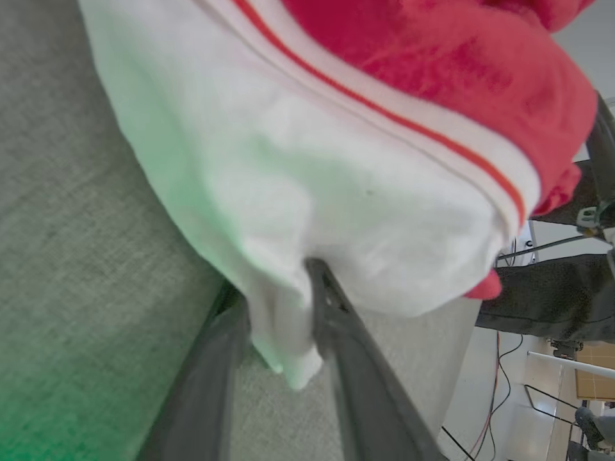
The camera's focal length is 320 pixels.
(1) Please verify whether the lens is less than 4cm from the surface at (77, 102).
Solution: no
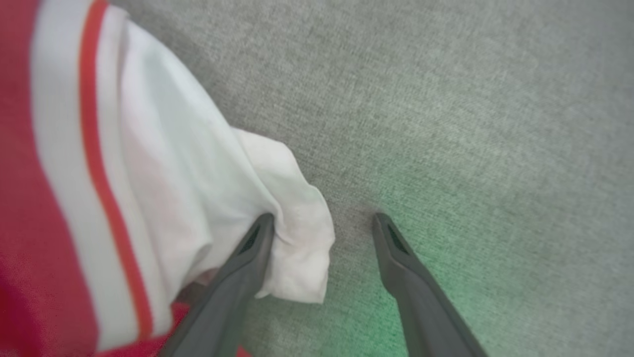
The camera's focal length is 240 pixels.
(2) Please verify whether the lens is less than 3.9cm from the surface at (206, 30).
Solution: no
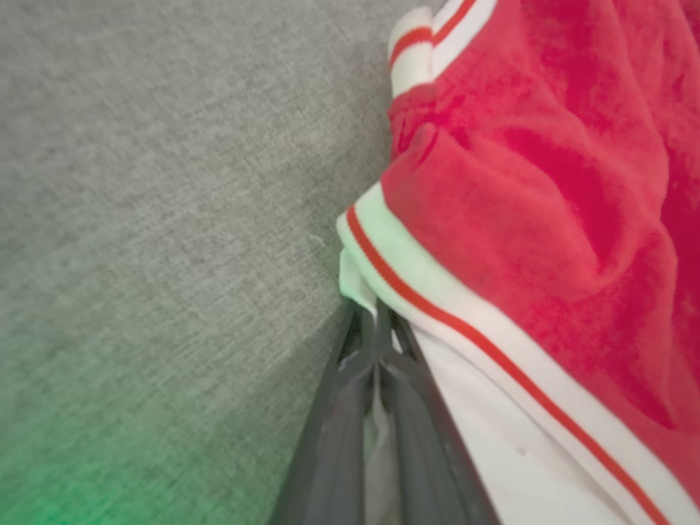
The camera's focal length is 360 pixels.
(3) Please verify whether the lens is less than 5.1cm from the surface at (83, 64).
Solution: no
